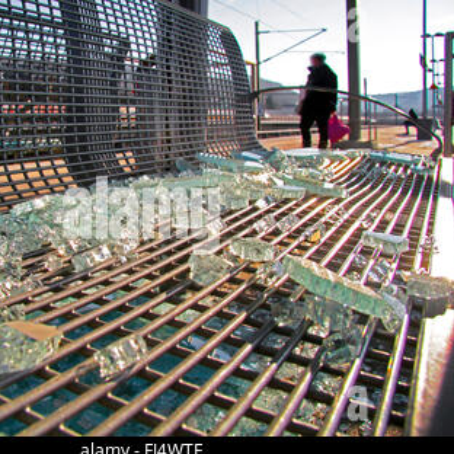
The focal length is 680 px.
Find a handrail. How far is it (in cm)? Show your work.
Pixel: (361, 98)
Edges: (253, 90), (441, 138)
Size in pixels = √((441 - 253)² + (138 - 90)²) = 194 px
Actual size ≈ 42.0 cm
Distance = focal length × actual size / size in pixels = 680 × 42.0 / 194 = 147.2 cm
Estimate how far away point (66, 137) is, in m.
0.94
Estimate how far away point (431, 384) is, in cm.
47.4
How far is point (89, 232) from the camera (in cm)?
70.7
